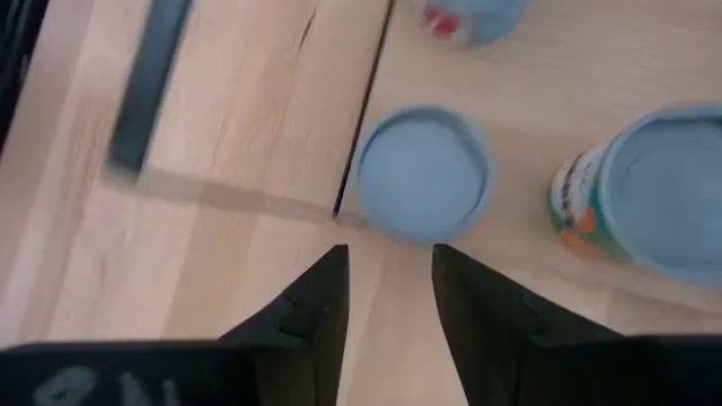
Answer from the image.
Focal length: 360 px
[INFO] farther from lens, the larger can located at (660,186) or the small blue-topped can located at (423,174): the small blue-topped can
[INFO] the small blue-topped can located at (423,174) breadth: 57 millimeters
